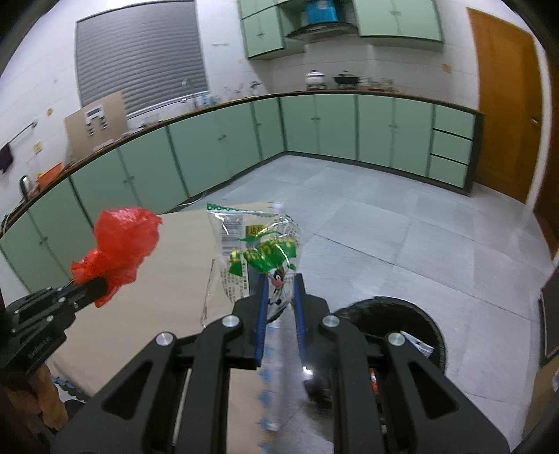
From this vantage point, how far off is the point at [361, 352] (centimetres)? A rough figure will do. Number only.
6
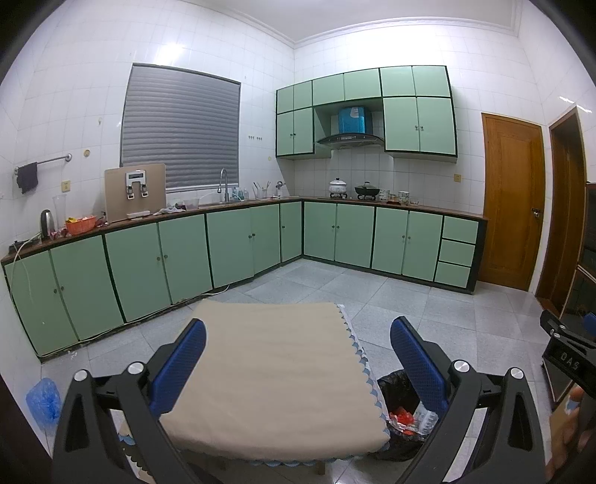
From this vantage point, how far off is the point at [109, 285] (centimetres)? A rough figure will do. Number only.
113
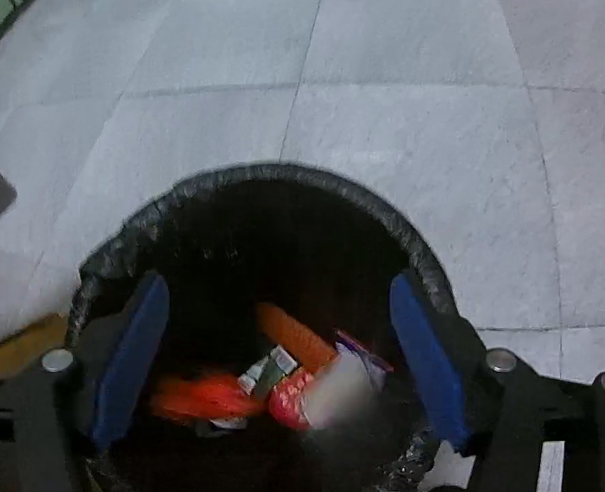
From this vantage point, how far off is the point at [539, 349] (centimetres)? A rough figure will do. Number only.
50
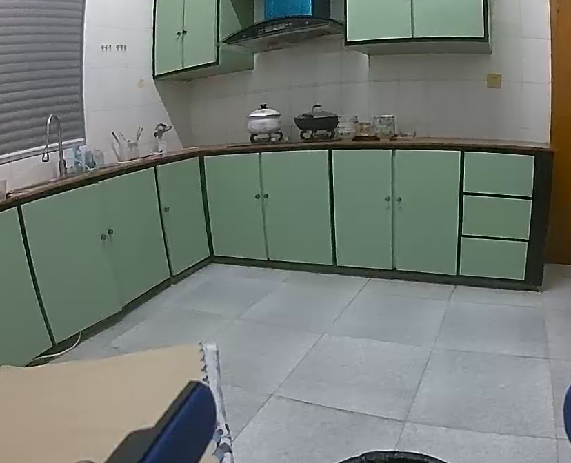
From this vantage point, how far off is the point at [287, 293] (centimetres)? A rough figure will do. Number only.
225
